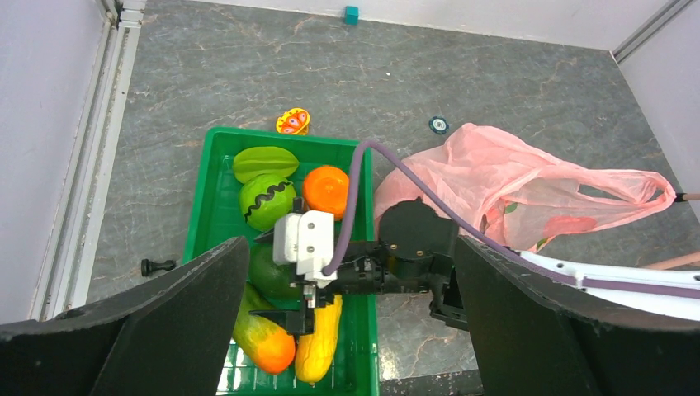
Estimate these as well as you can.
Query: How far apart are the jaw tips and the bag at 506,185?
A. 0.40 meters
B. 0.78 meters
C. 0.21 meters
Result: A
